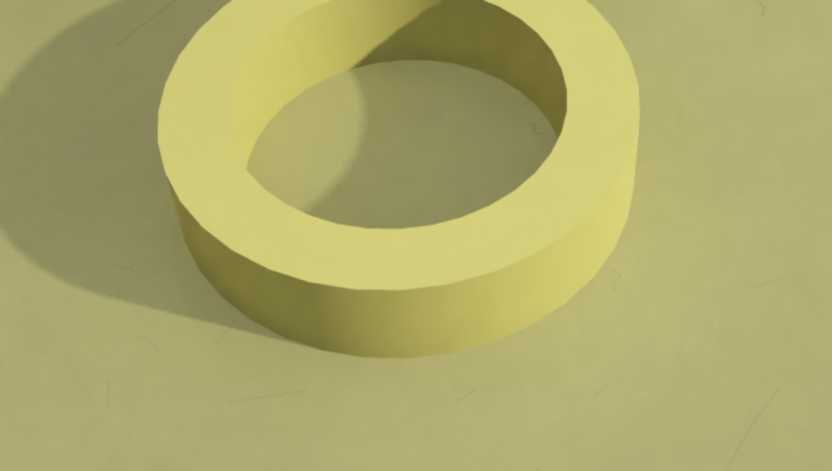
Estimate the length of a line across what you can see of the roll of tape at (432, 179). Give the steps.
Actual span ≈ 10.1 cm
Edges: (167, 179), (633, 179)
Apparent span = 633 - 167 = 466 px
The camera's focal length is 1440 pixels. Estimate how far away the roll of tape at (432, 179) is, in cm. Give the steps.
Depth = focal length * actual span / apparent span = 1440 * 10.1 / 466 = 31.2 cm
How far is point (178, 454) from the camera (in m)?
0.295
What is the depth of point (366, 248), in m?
0.296
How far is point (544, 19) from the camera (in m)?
0.337
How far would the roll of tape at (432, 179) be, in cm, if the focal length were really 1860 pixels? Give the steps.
Depth = focal length * actual span / apparent span = 1860 * 10.1 / 466 = 40.3 cm
